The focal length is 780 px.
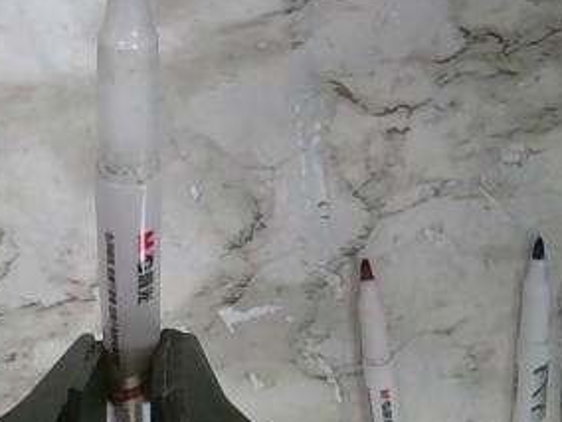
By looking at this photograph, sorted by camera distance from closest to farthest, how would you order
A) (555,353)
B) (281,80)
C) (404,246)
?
(281,80) → (404,246) → (555,353)

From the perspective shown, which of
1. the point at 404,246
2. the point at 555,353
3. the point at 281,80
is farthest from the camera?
the point at 555,353

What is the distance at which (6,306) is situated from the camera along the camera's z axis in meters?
0.233

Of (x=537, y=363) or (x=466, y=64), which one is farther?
(x=537, y=363)

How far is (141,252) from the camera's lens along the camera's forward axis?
118 millimetres

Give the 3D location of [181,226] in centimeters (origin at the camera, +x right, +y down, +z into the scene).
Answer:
(-3.1, 0.5, 23.7)

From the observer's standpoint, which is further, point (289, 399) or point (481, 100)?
point (289, 399)

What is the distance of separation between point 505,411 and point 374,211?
9.3 cm

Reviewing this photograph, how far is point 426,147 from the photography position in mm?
245

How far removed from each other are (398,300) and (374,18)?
0.090m

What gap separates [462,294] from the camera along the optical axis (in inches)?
10.39

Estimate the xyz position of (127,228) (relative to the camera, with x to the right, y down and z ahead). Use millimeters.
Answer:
(-23, 3, 115)

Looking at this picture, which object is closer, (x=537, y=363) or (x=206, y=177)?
(x=206, y=177)

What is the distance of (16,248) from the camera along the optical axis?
0.228m

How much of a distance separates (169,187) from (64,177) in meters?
0.031

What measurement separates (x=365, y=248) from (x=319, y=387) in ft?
0.168

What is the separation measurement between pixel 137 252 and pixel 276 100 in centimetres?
12.1

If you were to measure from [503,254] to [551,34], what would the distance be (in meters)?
0.069

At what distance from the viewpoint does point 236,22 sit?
0.726 feet

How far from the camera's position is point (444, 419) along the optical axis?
27.9 cm

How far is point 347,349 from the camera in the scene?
263 mm

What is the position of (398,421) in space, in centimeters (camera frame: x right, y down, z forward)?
(3.9, 7.1, 26.5)

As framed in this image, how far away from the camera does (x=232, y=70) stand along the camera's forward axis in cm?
22.5
